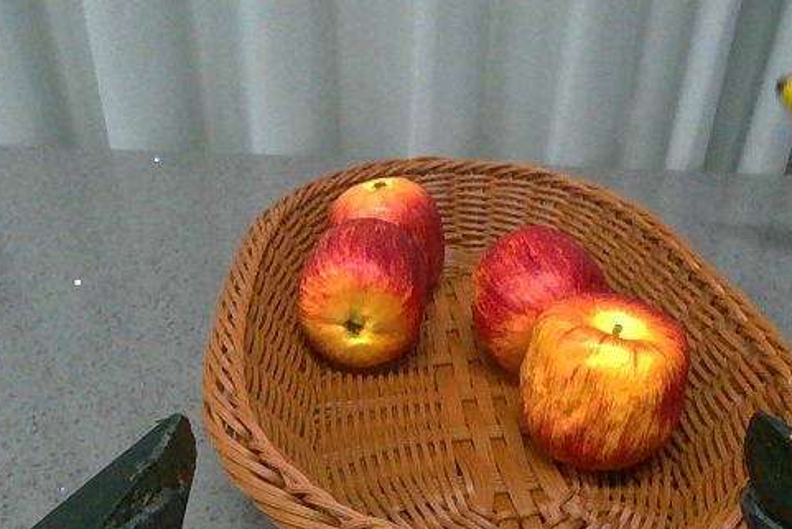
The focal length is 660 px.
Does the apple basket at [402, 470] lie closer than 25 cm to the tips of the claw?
yes
